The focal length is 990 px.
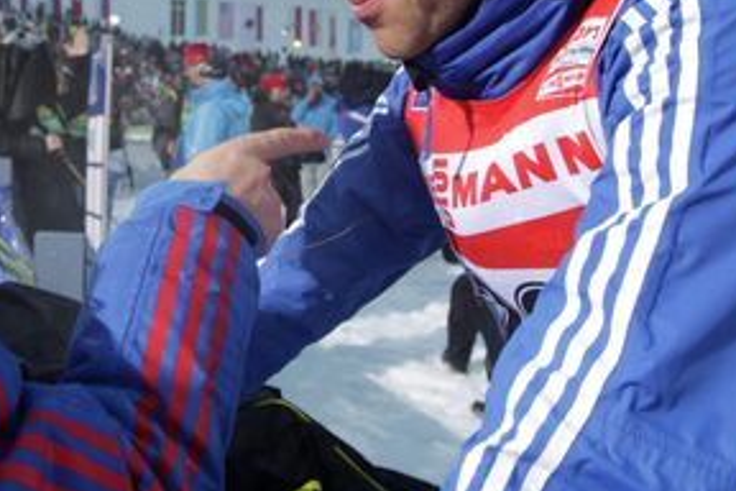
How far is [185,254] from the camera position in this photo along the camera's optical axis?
1165 mm

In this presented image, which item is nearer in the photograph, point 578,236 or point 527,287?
point 578,236

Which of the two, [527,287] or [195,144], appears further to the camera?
[195,144]

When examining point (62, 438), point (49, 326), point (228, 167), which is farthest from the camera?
point (49, 326)

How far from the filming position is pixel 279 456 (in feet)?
9.57

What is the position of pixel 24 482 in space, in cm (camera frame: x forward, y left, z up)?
(91, 32, -22)

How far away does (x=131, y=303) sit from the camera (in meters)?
1.09

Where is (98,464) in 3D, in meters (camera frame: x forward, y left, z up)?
(0.95, 0.26, -0.21)

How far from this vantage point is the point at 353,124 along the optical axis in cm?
1060

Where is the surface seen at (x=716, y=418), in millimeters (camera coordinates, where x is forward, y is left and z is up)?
(971, -309, -153)

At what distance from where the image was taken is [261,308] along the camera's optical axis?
6.10ft

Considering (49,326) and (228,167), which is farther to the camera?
(49,326)

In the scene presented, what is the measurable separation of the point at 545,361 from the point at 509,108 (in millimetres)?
580

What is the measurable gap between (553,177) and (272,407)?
1.80 meters

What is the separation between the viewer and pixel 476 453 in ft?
3.33

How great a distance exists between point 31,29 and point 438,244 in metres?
7.71

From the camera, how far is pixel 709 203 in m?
1.03

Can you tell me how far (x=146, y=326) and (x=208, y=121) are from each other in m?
7.98

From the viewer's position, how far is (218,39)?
89.7ft

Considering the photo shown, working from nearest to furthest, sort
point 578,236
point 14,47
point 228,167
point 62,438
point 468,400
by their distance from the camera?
point 62,438
point 578,236
point 228,167
point 468,400
point 14,47

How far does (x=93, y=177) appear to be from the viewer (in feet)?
23.1

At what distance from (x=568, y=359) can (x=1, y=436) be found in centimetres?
56

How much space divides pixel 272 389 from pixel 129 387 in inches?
83.6
